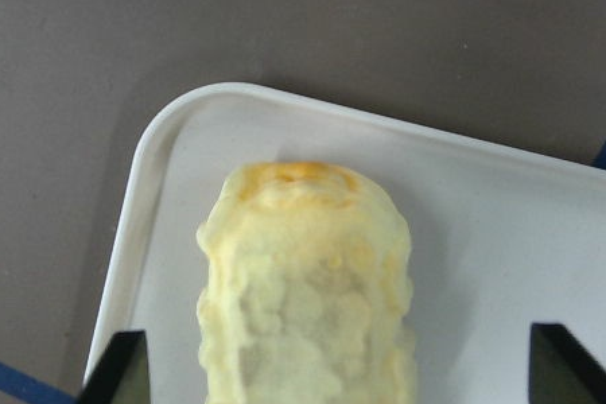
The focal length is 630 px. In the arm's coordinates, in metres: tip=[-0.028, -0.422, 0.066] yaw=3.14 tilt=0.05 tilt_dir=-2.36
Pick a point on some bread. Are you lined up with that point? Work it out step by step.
Bread: pixel (307, 350)
Spot straight below the gripper: (325, 303)
Error right in the image ~ -0.006 m
Error up in the image ~ -0.014 m
Image right, in the arm's axes = (cos(yaw), sin(yaw)) = (cos(3.14), sin(3.14)) = (-1.000, 0.002)
Image up, in the arm's axes = (-sin(yaw), cos(yaw)) = (-0.002, -1.000)
Move = error right * image right + error up * image up = -0.006 * (-1.000, 0.002) + (-0.014) * (-0.002, -1.000) = (0.006, 0.014) m
Goal = tip + move = (-0.028, -0.422) + (0.006, 0.014) = (-0.022, -0.408) m
Distance to move = sqrt(0.006**2 + 0.014**2) = 0.015 m
Lined up (within 0.02 m)? 0.015 < 0.02, so yes
